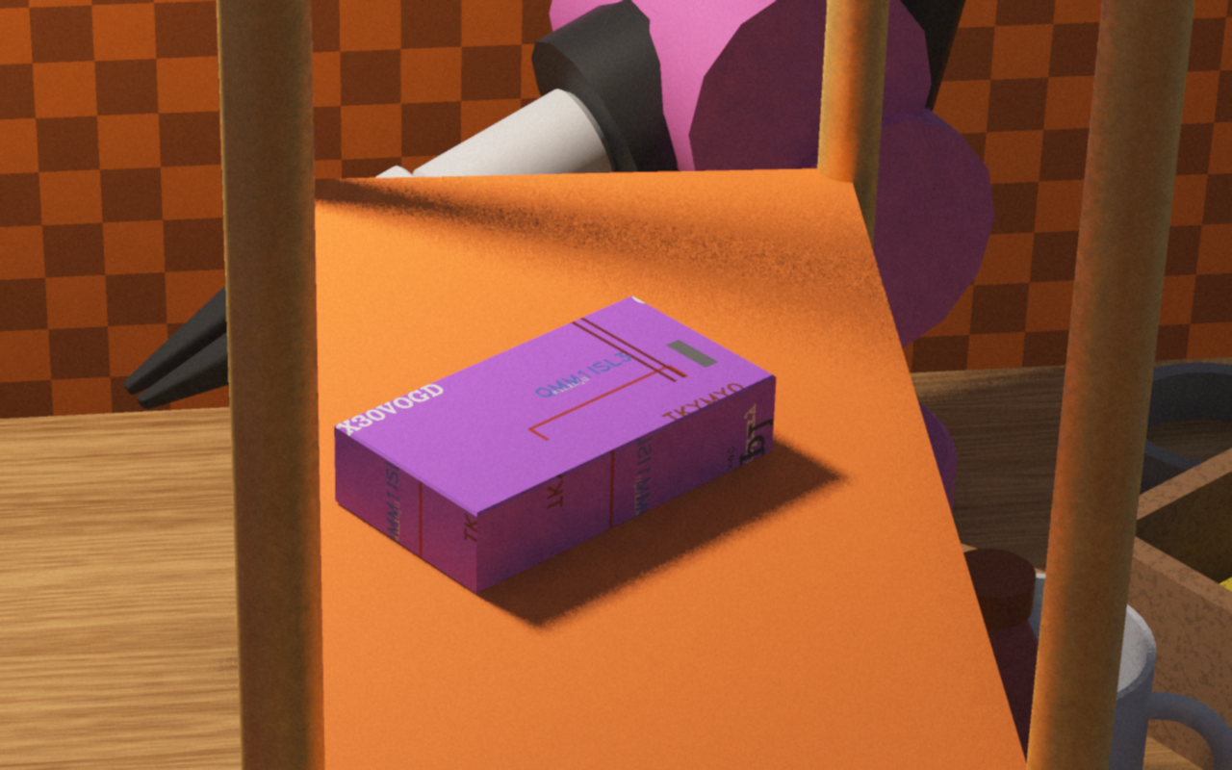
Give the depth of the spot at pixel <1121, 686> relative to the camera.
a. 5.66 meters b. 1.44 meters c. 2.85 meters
b.
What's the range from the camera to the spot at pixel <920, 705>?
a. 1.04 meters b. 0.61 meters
a.
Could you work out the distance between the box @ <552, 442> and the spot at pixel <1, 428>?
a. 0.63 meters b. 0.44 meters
a.
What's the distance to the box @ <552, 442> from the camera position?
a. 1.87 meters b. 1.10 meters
b.
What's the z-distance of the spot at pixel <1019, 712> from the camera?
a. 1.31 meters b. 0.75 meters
a.
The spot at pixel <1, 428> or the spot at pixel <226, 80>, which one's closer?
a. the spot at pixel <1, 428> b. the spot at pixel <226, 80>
b.
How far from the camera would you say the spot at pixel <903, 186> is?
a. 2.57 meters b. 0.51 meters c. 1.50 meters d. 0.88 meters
c.
